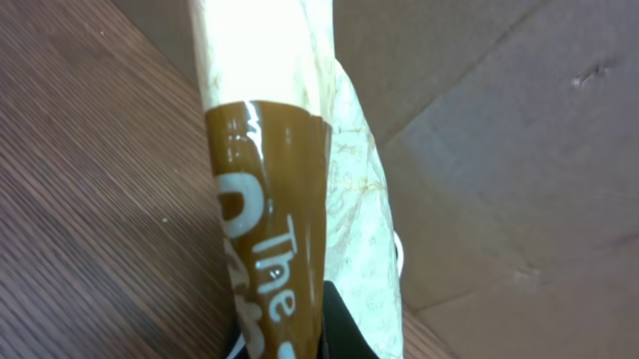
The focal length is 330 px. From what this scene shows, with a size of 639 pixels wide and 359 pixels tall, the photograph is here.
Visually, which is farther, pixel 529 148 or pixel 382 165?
pixel 382 165

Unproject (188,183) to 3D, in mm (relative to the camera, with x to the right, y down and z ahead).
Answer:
(-105, 5, 264)

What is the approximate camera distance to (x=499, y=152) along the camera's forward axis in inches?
8.22

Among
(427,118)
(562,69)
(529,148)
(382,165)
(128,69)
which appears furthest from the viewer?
(128,69)

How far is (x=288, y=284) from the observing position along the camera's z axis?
0.061m

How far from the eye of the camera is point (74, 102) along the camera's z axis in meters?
0.251

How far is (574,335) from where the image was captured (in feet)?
0.786

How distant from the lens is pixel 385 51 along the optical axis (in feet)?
0.717

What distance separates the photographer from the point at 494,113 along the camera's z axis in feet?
0.657

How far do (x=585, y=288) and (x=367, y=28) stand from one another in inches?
9.12

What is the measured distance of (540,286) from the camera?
236mm

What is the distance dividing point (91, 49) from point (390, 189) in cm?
29.0

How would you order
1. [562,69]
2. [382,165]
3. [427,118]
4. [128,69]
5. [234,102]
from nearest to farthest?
[234,102]
[562,69]
[427,118]
[382,165]
[128,69]

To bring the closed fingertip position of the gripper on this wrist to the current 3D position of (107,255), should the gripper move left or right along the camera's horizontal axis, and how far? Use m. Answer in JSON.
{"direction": "left", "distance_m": 0.135}

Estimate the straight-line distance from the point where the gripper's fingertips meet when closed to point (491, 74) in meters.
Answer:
0.172

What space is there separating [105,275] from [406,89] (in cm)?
23.1

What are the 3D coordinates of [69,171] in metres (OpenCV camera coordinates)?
(-0.172, -0.005, 0.223)

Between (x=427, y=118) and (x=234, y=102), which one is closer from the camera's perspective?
(x=234, y=102)

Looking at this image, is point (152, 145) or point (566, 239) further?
point (152, 145)

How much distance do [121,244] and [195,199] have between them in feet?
0.203

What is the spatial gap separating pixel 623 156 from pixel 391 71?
0.458 ft

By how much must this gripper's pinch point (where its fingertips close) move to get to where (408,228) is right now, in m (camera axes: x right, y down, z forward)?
(0.079, 0.008, 0.180)

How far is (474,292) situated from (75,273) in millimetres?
291

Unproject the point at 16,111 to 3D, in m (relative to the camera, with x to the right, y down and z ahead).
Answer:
(-0.212, -0.047, 0.226)

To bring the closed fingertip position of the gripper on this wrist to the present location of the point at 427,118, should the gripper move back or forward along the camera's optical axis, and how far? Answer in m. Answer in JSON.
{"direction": "forward", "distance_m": 0.129}

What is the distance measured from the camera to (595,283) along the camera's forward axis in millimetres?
214

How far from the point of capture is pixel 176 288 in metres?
0.219
